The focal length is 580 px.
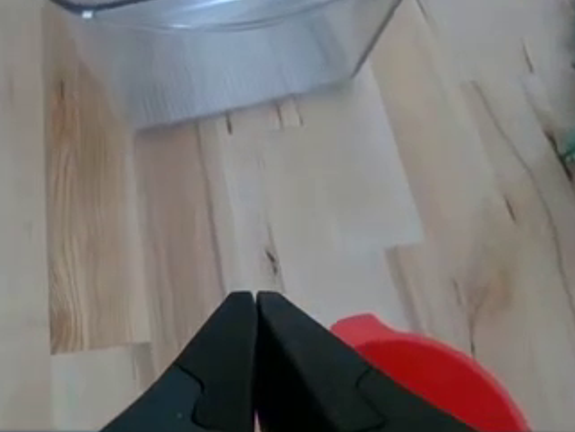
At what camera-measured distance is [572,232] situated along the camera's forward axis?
29.5cm

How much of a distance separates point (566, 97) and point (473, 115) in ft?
0.17

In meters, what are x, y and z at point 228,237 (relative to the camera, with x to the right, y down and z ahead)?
(-0.028, 0.010, 0.270)

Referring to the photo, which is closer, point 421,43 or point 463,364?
point 463,364

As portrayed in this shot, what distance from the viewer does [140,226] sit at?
0.27 m

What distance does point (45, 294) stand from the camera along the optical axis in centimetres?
24.5

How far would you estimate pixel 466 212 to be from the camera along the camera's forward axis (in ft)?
0.96

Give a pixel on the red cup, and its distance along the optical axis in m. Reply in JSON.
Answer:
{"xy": [446, 380], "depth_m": 0.211}

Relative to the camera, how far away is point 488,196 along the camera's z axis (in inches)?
11.71

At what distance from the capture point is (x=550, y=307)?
0.905ft

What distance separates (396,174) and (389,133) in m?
0.02

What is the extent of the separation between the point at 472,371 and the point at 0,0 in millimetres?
307

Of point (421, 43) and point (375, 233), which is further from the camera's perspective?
point (421, 43)

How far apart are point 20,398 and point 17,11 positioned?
8.51 inches

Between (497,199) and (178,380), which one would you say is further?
(497,199)

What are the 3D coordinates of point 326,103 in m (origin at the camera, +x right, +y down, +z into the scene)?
(0.019, -0.059, 0.311)

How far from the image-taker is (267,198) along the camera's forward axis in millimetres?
282

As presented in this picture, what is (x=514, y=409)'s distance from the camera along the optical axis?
0.20 m
